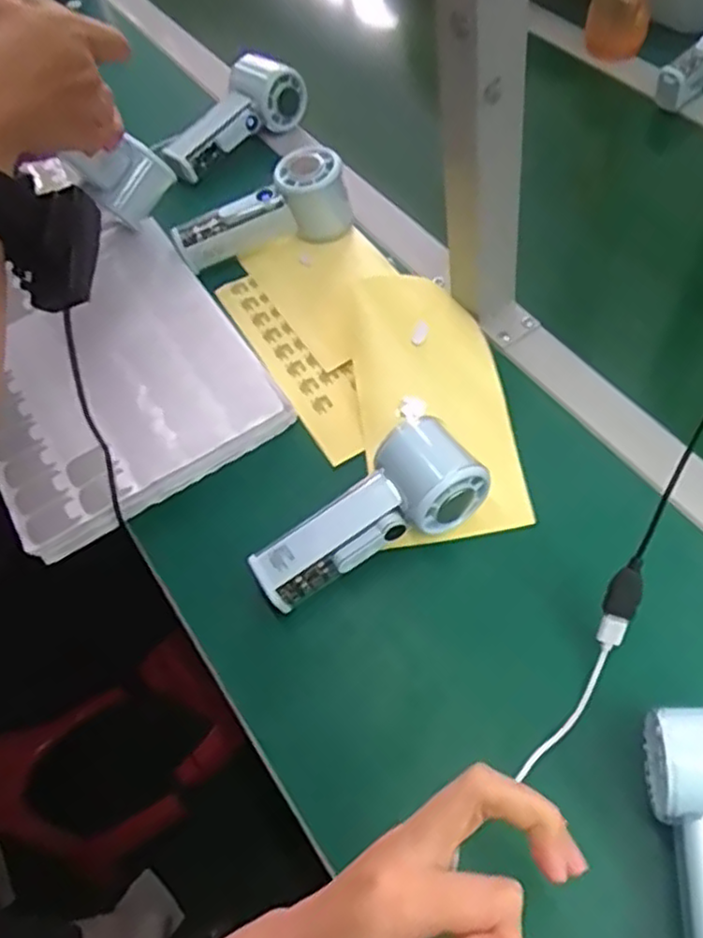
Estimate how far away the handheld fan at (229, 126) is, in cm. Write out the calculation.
Edges: (291, 67), (181, 180)
Physical span ~ 15.1 cm
Apparent span = sqrt((291 - 181)**2 + (180 - 67)**2) = 158 px
Focal length ~ 700 px
Depth = focal length * physical span / apparent span = 700 * 15.1 / 158 = 66.9 cm
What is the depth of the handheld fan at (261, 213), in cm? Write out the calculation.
Edges: (169, 235), (347, 190)
Physical span ~ 15.5 cm
Apparent span = sqrt((347 - 169)**2 + (235 - 190)**2) = 184 px
Depth = focal length * physical span / apparent span = 700 * 15.5 / 184 = 59.0 cm
